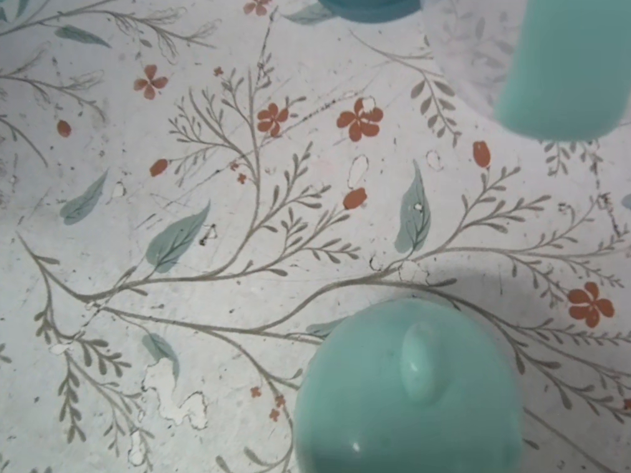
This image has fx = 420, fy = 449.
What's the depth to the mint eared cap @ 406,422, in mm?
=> ~89 mm
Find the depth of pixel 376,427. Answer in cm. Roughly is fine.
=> ~9 cm
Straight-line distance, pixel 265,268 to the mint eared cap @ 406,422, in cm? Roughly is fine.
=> ~9 cm
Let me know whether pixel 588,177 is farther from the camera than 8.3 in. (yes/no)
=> No
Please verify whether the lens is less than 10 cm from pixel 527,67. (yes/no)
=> Yes
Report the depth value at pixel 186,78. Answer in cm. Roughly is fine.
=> ~20 cm
